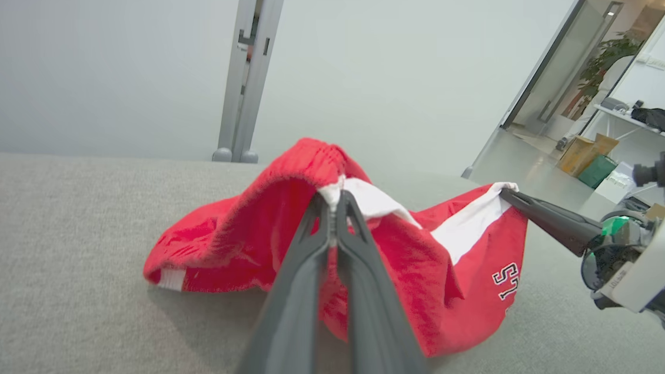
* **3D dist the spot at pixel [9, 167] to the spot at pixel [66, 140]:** 324 mm.
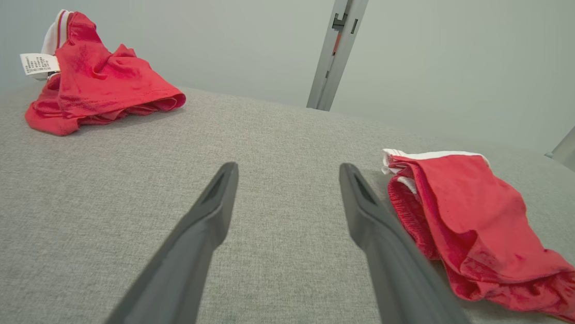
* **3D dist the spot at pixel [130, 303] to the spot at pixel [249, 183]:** 192 mm.
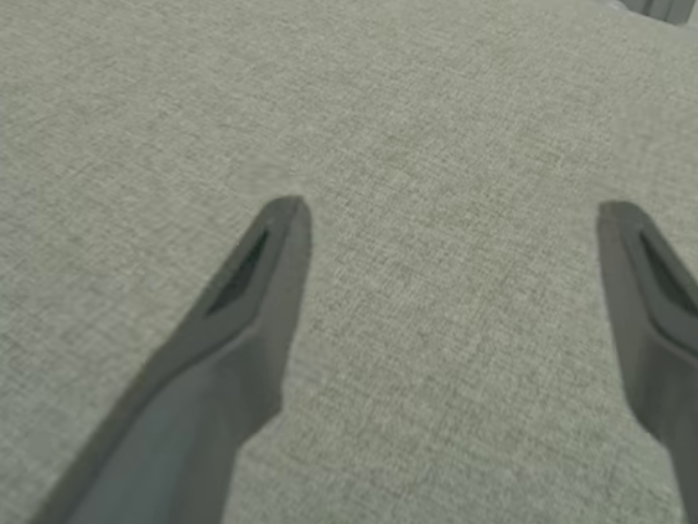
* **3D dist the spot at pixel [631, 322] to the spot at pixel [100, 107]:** 185 mm.
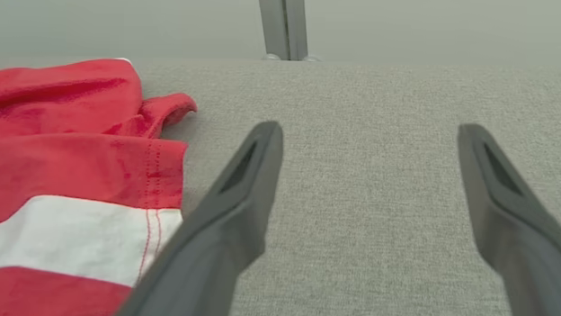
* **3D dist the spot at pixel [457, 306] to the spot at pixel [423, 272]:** 24 mm.
